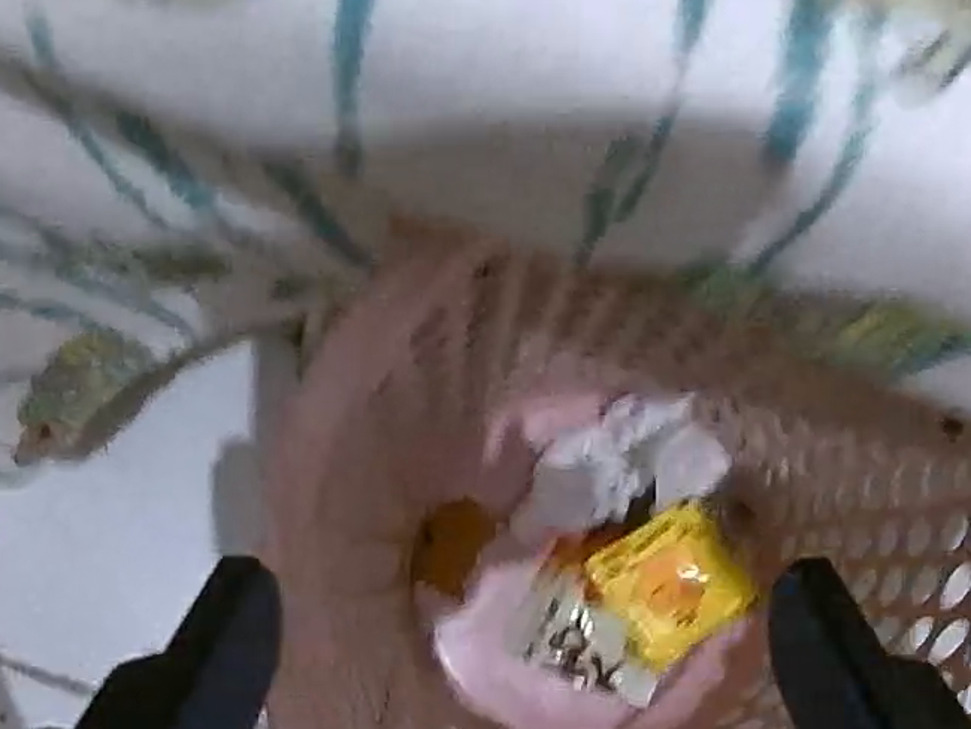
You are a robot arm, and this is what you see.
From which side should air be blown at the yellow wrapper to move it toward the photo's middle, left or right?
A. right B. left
A
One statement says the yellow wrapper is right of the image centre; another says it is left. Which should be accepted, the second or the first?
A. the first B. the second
A
